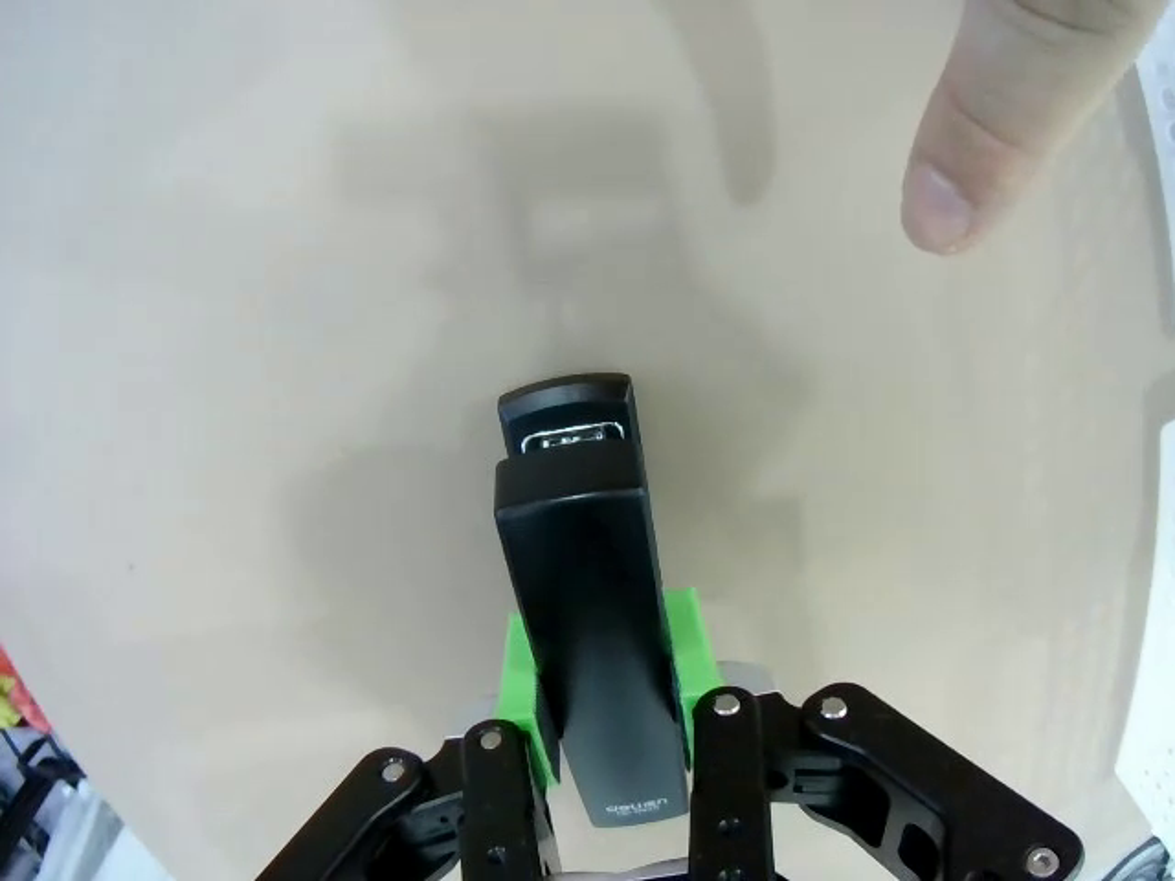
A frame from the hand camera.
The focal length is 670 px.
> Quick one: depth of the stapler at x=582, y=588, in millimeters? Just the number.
118
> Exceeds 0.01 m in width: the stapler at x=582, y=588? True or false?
true
